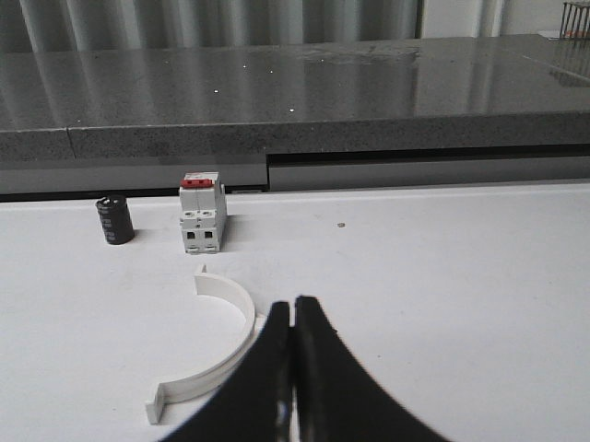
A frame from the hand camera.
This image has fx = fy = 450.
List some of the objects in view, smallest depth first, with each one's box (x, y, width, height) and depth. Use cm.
- white curved plastic part: [146, 264, 118, 161], 30.7 cm
- black cylinder: [96, 195, 39, 50], 47.3 cm

